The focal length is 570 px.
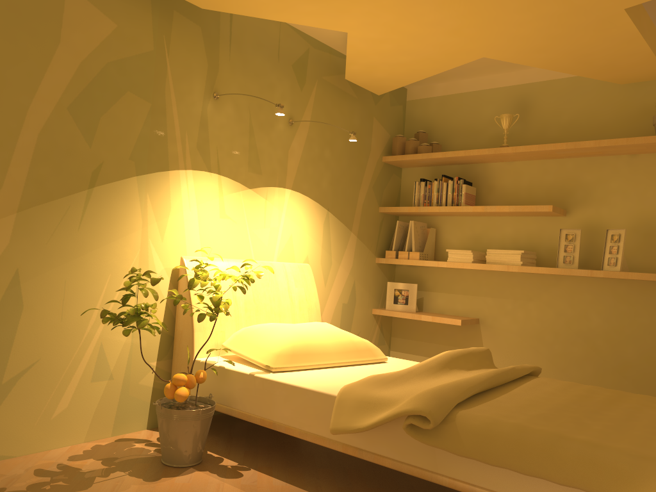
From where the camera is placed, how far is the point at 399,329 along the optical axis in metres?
4.63

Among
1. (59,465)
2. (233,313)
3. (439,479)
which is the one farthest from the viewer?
(233,313)

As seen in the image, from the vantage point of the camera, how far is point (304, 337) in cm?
286

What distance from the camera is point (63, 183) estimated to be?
251 centimetres

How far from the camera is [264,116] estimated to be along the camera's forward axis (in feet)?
11.3

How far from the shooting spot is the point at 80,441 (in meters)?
2.62

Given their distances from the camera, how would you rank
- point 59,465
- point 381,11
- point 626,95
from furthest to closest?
point 626,95
point 381,11
point 59,465

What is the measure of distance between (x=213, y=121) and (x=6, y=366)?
5.24 feet

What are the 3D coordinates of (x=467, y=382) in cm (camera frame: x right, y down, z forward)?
(53, 52, 217)

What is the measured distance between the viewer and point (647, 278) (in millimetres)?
3275

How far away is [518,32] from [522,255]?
4.84 ft

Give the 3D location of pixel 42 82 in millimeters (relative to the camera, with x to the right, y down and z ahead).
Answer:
(-1220, -700, 2429)

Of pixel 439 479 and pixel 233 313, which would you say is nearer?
pixel 439 479

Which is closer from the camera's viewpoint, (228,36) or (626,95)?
(228,36)

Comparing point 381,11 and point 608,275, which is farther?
point 608,275

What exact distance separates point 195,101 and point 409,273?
230cm

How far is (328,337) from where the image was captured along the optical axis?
296 cm

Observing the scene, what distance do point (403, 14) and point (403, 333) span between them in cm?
259

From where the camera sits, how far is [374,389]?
221 centimetres

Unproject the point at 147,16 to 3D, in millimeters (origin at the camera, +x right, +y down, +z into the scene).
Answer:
(-893, -1134, 2813)

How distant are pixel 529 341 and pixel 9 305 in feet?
10.5

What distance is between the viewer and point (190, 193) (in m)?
3.05

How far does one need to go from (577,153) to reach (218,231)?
237 cm
